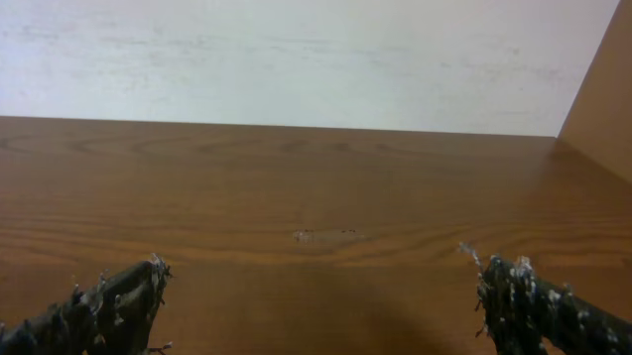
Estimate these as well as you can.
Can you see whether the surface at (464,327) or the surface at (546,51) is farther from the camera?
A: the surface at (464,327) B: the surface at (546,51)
B
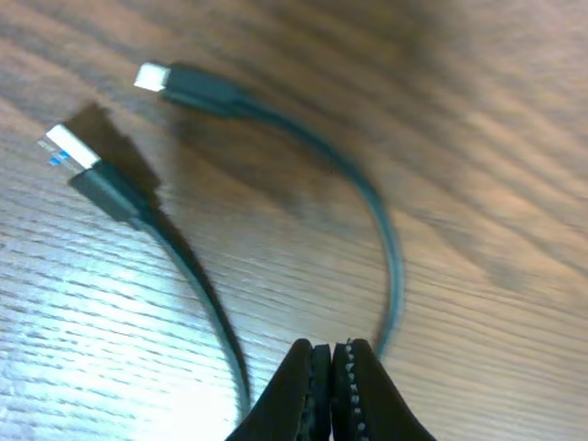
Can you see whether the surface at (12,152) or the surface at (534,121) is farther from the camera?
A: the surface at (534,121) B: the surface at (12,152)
A
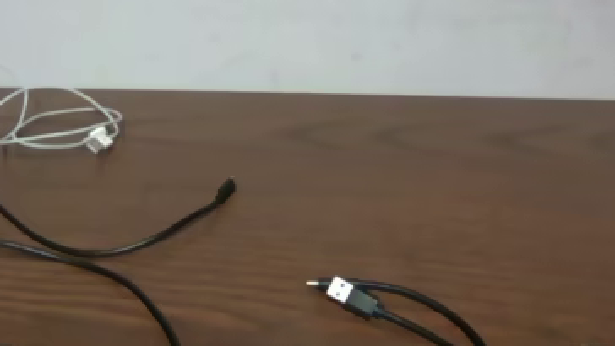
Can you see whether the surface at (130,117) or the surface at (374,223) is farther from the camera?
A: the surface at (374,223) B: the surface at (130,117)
B
